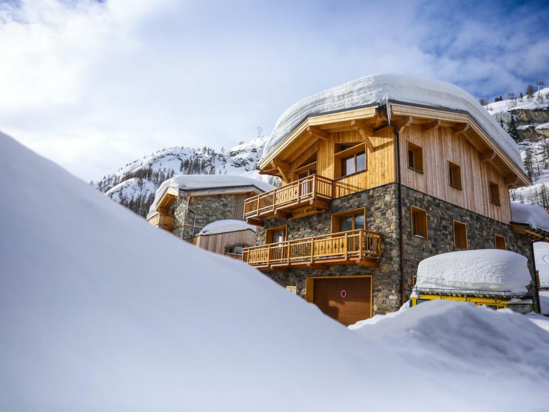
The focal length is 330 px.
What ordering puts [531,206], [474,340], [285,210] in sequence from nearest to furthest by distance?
[474,340] → [285,210] → [531,206]

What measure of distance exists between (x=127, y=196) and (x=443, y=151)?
210 ft

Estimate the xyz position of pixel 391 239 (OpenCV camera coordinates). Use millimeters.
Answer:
(3595, 1040, 10117)

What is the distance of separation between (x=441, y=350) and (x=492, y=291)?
393cm

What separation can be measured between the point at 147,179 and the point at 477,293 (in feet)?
261

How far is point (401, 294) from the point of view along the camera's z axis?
9595 millimetres

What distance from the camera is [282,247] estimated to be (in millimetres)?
13284

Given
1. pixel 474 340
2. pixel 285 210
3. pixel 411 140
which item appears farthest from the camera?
pixel 285 210

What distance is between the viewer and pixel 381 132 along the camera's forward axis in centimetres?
1151

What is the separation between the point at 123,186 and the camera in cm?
7060

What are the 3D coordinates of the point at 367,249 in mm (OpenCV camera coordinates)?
(2862, 1341, 10144)

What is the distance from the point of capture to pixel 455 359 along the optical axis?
312 centimetres

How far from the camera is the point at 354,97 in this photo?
1148 centimetres

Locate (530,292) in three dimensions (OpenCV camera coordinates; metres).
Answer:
(10.89, 3.67, 14.00)

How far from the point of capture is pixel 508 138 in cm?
1448

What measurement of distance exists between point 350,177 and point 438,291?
5.81 metres

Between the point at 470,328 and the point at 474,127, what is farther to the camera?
the point at 474,127

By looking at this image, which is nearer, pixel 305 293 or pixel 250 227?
pixel 305 293

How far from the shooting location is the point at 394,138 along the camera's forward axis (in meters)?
11.0

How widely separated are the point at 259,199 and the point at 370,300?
22.2 ft

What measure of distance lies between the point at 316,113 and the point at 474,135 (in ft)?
21.6

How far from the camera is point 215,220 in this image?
22771 mm

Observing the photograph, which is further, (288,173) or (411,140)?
(288,173)
